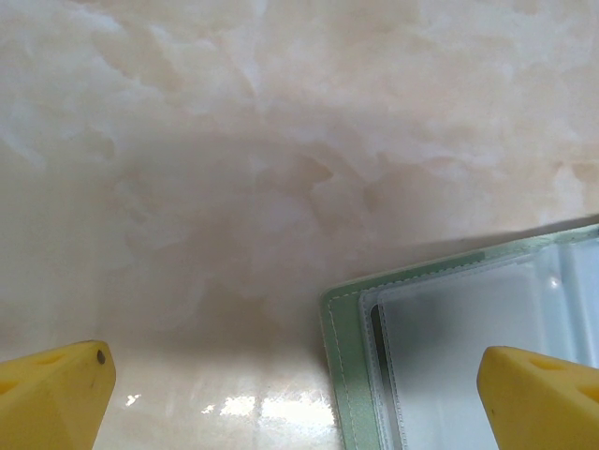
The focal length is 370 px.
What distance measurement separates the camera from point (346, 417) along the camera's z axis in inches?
4.83

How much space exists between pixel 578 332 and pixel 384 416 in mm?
72

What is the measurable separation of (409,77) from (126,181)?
9.8cm

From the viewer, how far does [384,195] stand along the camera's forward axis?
0.400ft

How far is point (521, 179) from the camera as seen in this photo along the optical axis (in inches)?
4.95

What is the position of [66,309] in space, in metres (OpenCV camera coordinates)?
(-0.071, 0.026, 0.115)

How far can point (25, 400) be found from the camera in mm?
65

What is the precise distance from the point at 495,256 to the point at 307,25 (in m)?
0.098

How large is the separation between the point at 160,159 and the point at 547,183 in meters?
0.131

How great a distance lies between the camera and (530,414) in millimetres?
75

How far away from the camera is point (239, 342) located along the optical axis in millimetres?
120

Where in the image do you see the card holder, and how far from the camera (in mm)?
(440, 318), 122 mm

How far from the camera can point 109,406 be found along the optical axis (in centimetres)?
11.7

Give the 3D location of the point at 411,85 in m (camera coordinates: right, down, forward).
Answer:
(0.039, -0.047, 0.122)

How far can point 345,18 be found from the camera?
4.69 inches
